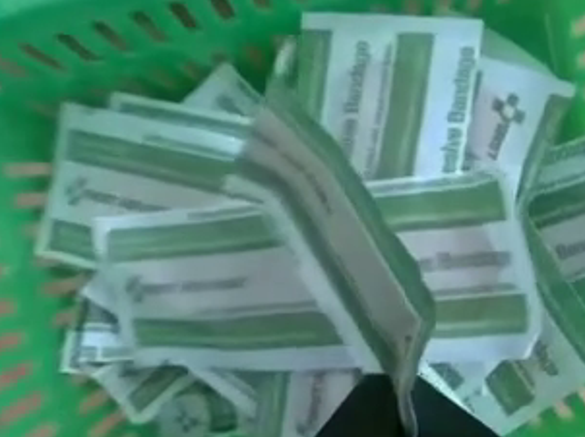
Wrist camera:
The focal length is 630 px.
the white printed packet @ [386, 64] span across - 31 millimeters
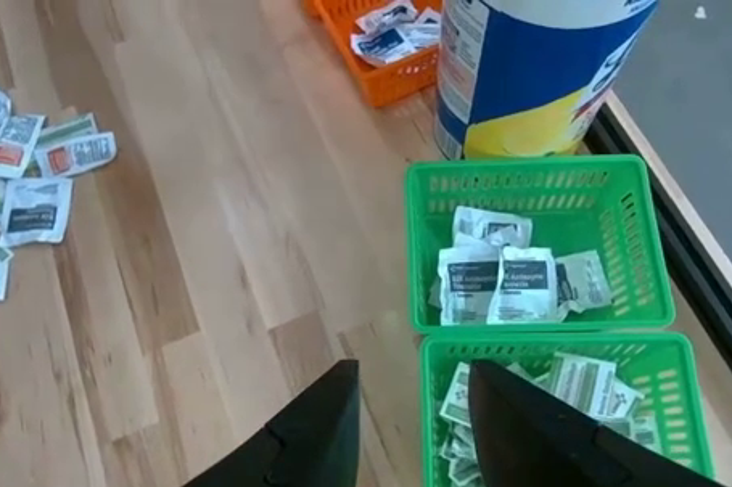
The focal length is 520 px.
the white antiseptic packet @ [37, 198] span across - 52 millimeters
